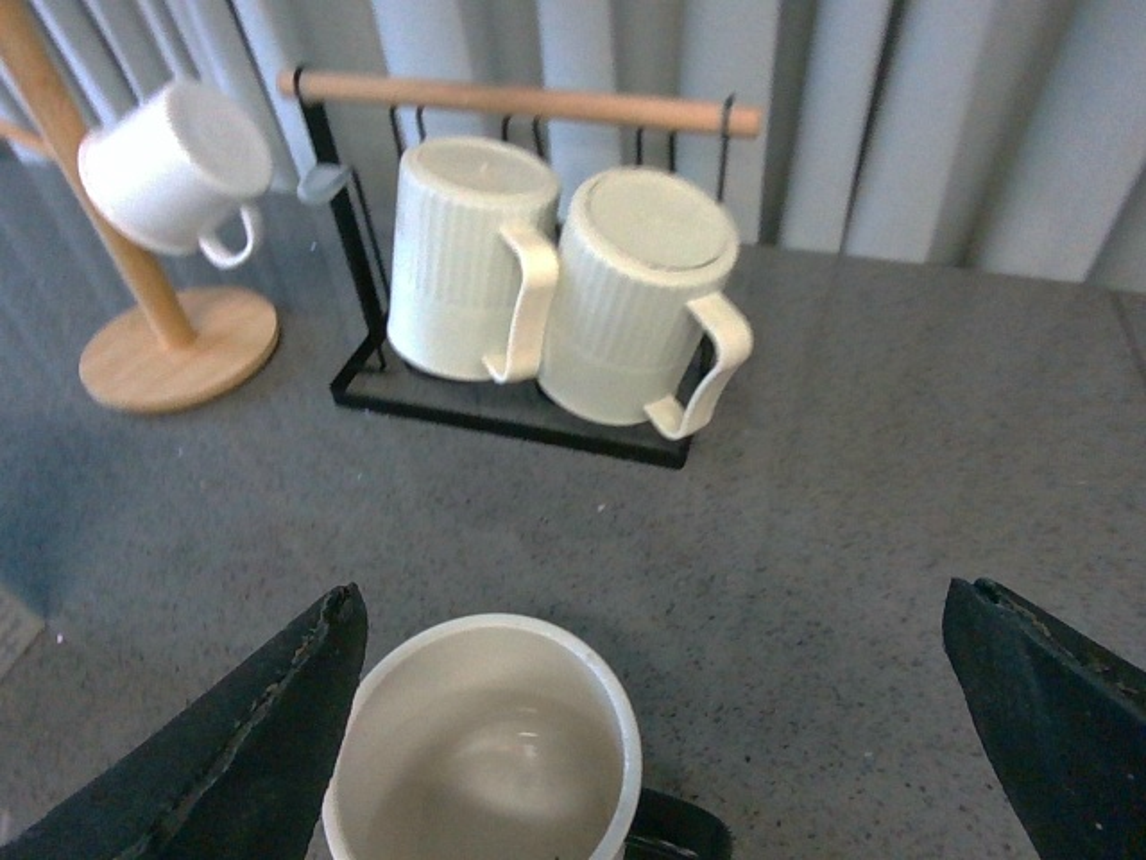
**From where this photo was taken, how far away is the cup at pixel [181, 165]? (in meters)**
Depth: 0.372 meters.

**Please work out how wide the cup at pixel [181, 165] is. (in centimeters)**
9.6 centimeters

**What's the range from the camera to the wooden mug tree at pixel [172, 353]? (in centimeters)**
The wooden mug tree at pixel [172, 353] sits about 49.6 centimeters away.

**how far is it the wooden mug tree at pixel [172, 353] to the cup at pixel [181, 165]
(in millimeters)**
~168 millimeters

